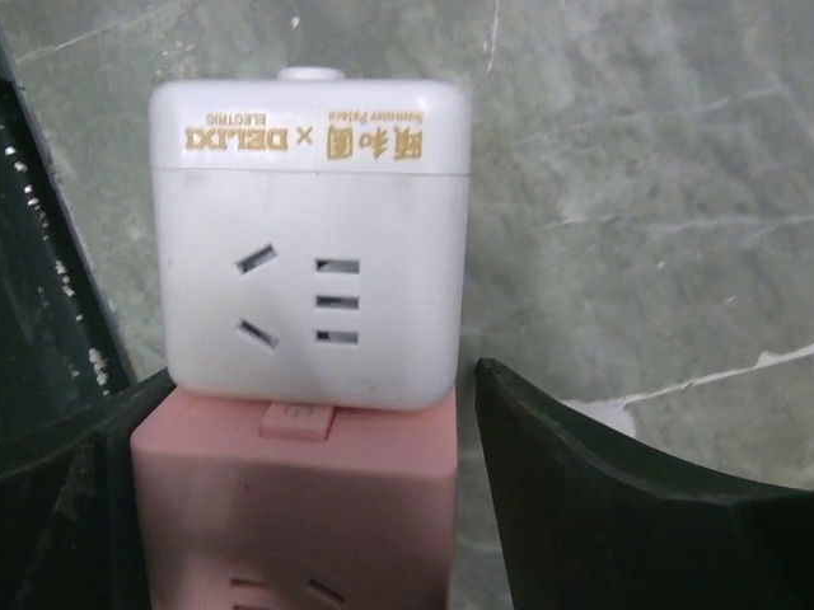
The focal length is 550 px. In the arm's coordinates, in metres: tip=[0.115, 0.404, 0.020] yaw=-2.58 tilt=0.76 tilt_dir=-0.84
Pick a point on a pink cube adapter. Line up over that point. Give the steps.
Pink cube adapter: at (288, 508)
Going straight down, the gripper lands at: (339, 371)
Gap right in the image ≈ 0.003 m
Gap up in the image ≈ -0.008 m
Image right, in the arm's axes = (cos(yaw), sin(yaw)) = (cos(-2.58), sin(-2.58)) = (-0.846, -0.533)
Image up, in the arm's axes = (-sin(yaw), cos(yaw)) = (0.533, -0.846)
Move = gap right × image right + gap up × image up = 0.003 × (-0.846, -0.533) + (-0.008) × (0.533, -0.846) = (-0.007, 0.005) m
Goal = tip + move = (0.115, 0.404) + (-0.007, 0.005) = (0.108, 0.409) m
Length of the move = √((-0.007)² + 0.005²) = 0.009 m
Already lined up (within 0.02 m)? 0.009 < 0.02, so yes
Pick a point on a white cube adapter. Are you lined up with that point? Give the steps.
White cube adapter: at (312, 242)
Going straight down, the gripper lands at: (339, 371)
Gap right in the image ≈ 0.007 m, ignoring height (the point only appears left of the landing spot because of the viewpoint)
Gap up in the image ≈ 0.036 m
Image right, in the arm's axes = (cos(yaw), sin(yaw)) = (cos(-2.58), sin(-2.58)) = (-0.846, -0.533)
Image up, in the arm's axes = (-sin(yaw), cos(yaw)) = (0.533, -0.846)
Move = gap right × image right + gap up × image up = 0.007 × (-0.846, -0.533) + 0.036 × (0.533, -0.846) = (0.013, -0.034) m
Goal = tip + move = (0.115, 0.404) + (0.013, -0.034) = (0.128, 0.370) m
Length of the move = √(0.013² + (-0.034)²) = 0.036 m
Lined up (within 0.02 m)? 0.036 ≥ 0.02, so no
